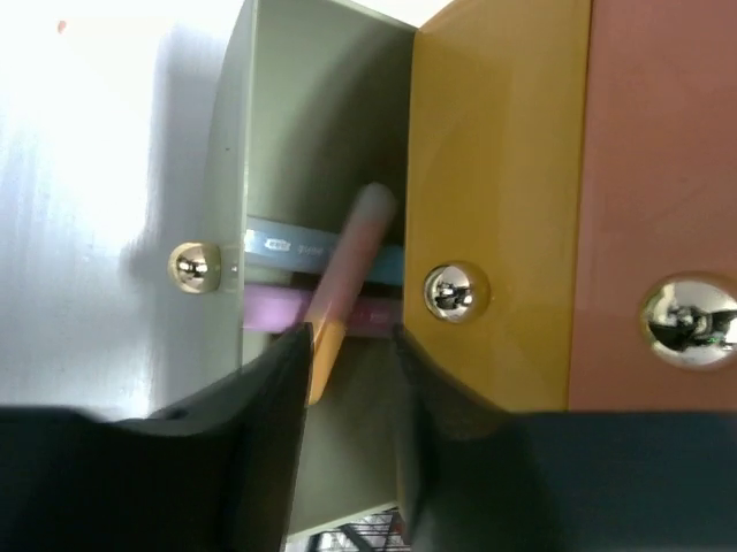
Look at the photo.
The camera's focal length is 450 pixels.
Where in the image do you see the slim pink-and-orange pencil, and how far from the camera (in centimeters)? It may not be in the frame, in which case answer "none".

(346, 282), 22.9 centimetres

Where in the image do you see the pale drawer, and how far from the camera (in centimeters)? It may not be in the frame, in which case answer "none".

(230, 115), 17.5 centimetres

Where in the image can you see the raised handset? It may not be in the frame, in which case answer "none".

none

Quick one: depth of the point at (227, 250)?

17.6 centimetres

